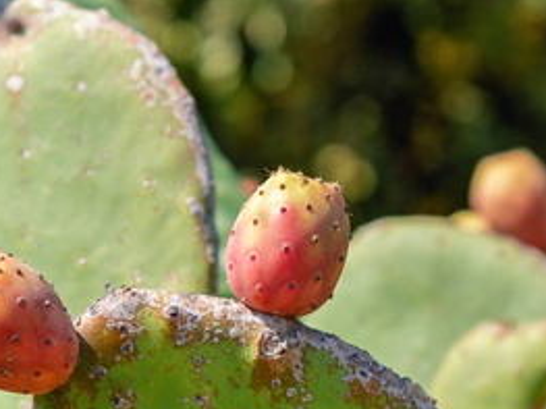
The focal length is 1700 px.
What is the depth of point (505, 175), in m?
1.313
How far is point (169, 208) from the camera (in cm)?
88.7
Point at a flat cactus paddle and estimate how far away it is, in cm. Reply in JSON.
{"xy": [459, 295], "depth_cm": 120.0}
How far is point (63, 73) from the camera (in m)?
0.925
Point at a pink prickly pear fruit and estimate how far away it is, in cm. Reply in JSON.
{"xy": [289, 243], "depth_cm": 74.7}
